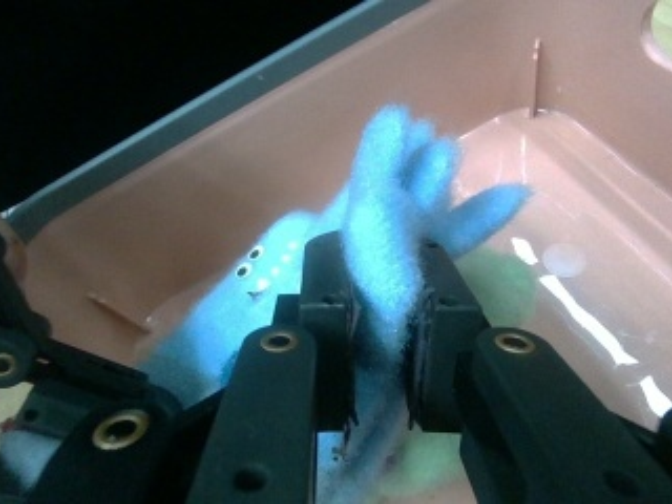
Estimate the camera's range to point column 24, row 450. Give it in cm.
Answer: It's roughly 7.7cm from the lens.
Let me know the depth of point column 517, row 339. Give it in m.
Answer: 0.073m.
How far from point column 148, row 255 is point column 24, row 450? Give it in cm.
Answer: Best guess: 14.5cm.
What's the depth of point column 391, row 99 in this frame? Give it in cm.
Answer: Point column 391, row 99 sits about 20.3cm away.
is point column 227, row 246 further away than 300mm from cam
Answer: No
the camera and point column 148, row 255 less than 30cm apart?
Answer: Yes
